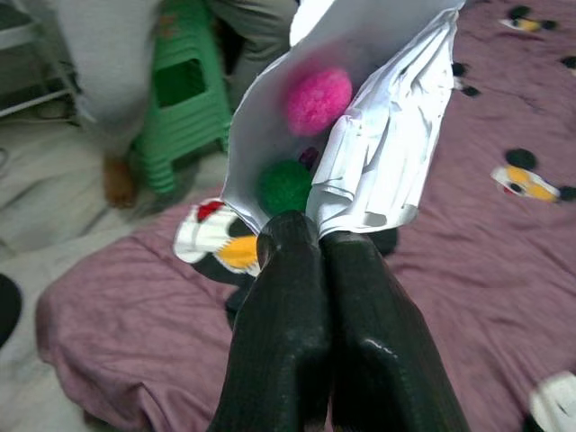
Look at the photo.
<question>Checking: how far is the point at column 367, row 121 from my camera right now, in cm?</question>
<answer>The point at column 367, row 121 sits about 10.1 centimeters away.</answer>
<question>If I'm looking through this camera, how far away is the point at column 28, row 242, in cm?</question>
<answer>About 99.6 centimeters.</answer>
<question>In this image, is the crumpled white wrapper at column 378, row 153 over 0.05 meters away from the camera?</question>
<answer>yep</answer>
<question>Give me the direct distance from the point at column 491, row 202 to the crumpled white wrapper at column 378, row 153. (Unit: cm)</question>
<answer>About 50.2 centimeters, straight-line.</answer>
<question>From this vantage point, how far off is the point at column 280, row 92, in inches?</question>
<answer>It's 3.7 inches away.</answer>
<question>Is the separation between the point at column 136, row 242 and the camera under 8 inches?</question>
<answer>nope</answer>
